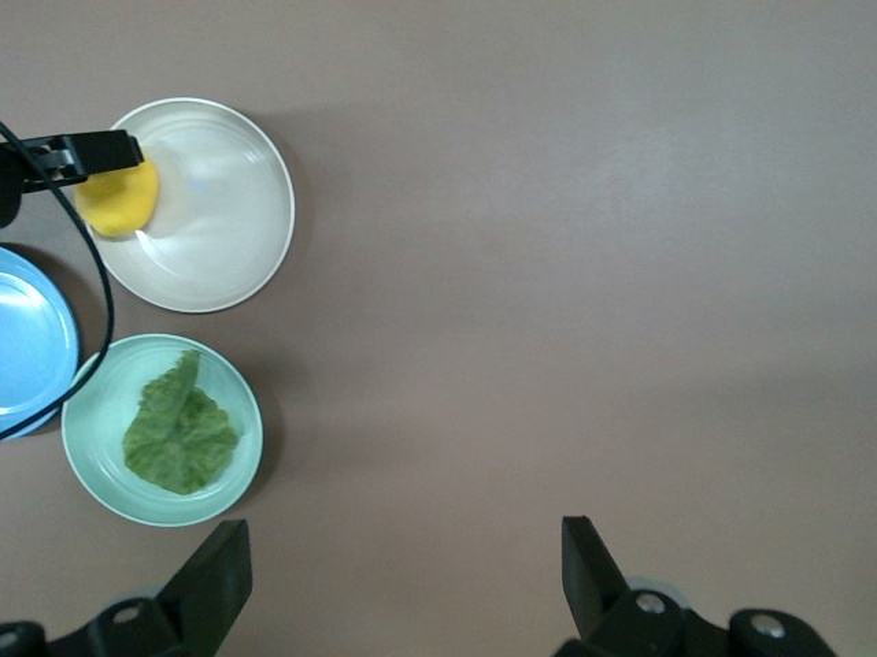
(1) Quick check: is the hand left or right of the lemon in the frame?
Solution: right
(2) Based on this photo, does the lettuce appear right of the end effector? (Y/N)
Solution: N
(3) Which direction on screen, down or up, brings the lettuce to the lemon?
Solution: up
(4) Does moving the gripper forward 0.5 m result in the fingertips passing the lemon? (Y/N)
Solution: Y
